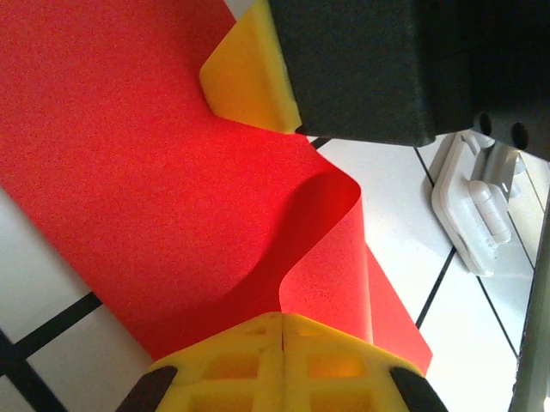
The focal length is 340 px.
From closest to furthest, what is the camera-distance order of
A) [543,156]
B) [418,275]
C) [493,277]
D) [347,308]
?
[543,156], [347,308], [418,275], [493,277]

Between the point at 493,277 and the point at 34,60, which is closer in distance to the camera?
the point at 34,60

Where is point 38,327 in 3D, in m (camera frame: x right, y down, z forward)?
(-0.051, 0.026, 0.073)

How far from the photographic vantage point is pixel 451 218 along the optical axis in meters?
0.19

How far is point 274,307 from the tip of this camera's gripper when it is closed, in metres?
0.01

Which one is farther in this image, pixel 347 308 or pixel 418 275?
pixel 418 275

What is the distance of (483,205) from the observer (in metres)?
0.19

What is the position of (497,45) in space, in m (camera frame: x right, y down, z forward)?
(0.052, -0.038, 0.077)

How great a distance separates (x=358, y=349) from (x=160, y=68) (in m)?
0.10

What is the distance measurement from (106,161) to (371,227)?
11.4 centimetres

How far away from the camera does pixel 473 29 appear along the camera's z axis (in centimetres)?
8.0

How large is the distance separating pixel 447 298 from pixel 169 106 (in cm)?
17.2

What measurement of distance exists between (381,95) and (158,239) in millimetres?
68

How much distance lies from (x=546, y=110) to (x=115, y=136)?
0.10 m

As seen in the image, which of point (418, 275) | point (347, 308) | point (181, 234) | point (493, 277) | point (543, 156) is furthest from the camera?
point (493, 277)

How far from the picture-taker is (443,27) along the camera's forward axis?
0.08 meters

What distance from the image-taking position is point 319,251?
0.393ft

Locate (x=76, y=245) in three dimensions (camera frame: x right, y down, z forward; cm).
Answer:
(-4.7, 0.9, 8.0)

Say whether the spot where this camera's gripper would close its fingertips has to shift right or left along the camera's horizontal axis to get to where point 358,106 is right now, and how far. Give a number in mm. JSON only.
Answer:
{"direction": "right", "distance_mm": 20}

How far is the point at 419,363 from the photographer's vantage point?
0.510 ft

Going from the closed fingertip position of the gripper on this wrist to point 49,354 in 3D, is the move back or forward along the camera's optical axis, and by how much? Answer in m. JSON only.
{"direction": "back", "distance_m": 0.021}

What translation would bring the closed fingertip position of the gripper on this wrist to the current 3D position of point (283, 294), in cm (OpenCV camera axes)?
(0.2, -0.6, 1.7)

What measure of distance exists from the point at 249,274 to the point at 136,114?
5.9 cm

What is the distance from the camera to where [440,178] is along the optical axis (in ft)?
0.66

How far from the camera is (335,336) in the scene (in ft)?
0.25

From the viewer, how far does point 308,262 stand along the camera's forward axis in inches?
4.61
